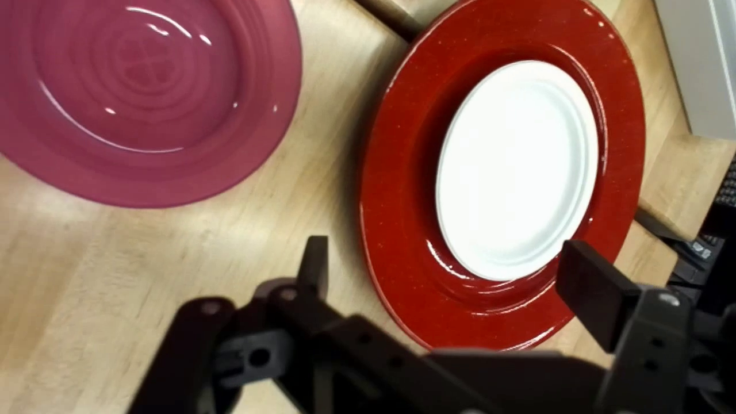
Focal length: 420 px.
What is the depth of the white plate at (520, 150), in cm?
28.3
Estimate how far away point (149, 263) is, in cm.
21.2
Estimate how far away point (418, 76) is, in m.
0.24
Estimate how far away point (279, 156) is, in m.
0.23
